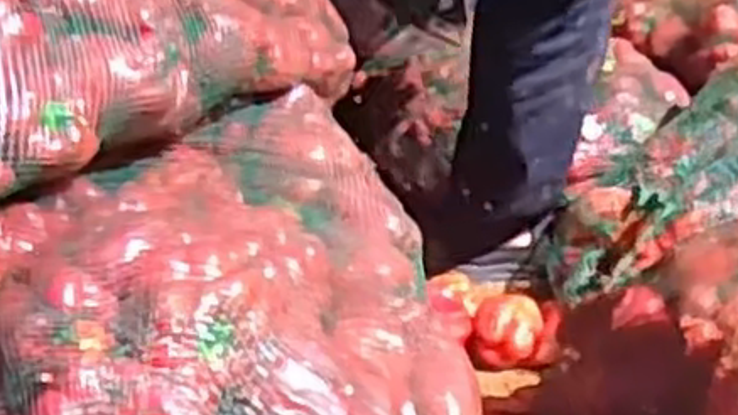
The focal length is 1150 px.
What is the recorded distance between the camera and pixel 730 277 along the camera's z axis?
1.05 metres

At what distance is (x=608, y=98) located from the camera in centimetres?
190.2

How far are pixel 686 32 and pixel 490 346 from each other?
3.361 feet

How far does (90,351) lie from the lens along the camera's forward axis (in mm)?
706

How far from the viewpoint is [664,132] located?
1768mm

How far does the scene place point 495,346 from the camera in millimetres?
1505

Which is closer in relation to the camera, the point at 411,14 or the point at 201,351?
the point at 201,351

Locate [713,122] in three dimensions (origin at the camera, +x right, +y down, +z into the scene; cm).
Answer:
(48.9, -12.3, 172.6)

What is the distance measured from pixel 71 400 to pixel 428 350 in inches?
11.74

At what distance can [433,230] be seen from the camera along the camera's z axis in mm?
1874

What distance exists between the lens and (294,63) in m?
1.20

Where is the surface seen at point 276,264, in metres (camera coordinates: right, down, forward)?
(-0.065, 0.040, 0.804)

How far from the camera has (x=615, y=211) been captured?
65.20 inches

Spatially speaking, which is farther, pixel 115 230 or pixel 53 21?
pixel 53 21

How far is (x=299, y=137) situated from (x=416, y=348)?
0.34 m

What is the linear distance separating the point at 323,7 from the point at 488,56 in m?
0.39

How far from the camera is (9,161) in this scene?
87.7 cm

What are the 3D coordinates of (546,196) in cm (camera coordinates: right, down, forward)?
(24.2, -1.5, 163.4)

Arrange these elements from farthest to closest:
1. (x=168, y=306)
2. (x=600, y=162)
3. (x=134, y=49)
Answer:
1. (x=600, y=162)
2. (x=134, y=49)
3. (x=168, y=306)

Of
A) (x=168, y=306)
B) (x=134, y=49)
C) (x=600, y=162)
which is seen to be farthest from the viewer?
(x=600, y=162)

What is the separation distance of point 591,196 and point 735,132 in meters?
0.21

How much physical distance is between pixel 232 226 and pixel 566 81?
79.4 cm

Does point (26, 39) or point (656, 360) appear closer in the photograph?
point (26, 39)
